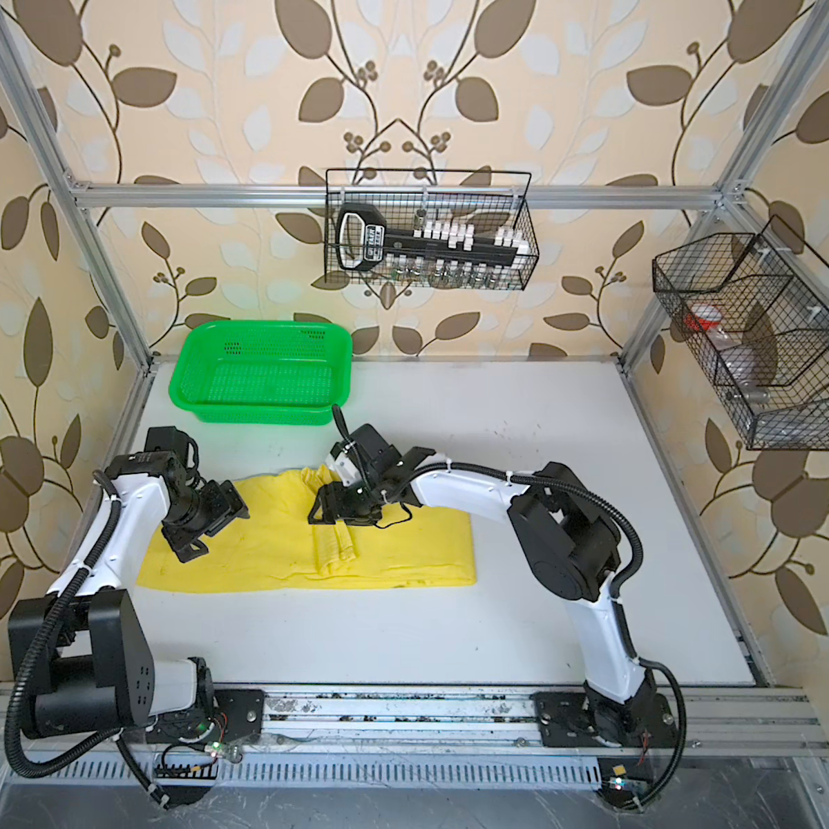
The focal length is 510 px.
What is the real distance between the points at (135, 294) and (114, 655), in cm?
89.4
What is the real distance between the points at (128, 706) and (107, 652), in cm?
5.0
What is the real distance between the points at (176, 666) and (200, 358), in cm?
70.4
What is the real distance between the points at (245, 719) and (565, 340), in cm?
103.1
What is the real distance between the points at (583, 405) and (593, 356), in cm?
18.3
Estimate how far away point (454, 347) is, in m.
1.241
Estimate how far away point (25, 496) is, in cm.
84.7
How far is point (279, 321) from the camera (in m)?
1.183
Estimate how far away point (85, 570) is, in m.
0.453
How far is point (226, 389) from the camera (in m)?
1.172
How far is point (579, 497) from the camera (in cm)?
57.0
